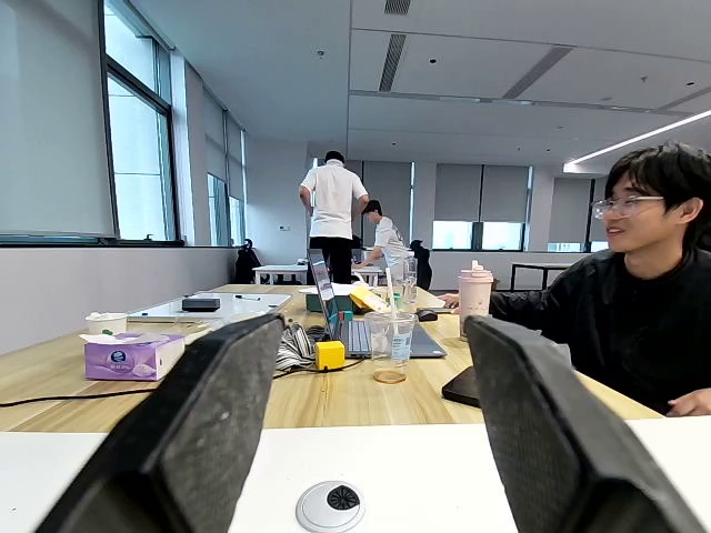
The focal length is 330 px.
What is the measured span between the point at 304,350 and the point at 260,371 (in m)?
0.629

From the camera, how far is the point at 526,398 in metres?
0.065

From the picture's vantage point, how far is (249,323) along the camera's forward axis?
3.30 inches

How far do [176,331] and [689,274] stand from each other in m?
1.209

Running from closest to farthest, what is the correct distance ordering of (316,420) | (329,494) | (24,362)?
(329,494) < (316,420) < (24,362)

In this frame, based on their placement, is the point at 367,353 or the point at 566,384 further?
the point at 367,353

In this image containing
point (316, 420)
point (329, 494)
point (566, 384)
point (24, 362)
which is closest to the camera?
point (566, 384)

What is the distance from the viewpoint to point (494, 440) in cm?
8.0

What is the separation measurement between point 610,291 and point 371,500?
0.846 metres

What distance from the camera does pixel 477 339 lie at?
88mm

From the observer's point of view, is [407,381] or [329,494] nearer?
[329,494]

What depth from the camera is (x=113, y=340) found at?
59.1 centimetres

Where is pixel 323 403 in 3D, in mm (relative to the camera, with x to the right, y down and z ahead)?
(-64, 168, 508)

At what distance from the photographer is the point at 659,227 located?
717 millimetres

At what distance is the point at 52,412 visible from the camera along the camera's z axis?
459 millimetres

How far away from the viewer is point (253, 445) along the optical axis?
8.0 centimetres

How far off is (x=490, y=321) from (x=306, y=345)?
25.44 inches

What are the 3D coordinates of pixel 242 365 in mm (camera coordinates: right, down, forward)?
(-27, 16, 75)

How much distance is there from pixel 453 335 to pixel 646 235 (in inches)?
18.58

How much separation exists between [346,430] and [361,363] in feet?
0.881

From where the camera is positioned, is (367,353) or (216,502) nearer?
(216,502)

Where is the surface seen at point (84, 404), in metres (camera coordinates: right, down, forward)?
(-0.410, 0.163, 0.489)

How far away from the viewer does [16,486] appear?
30.2 centimetres
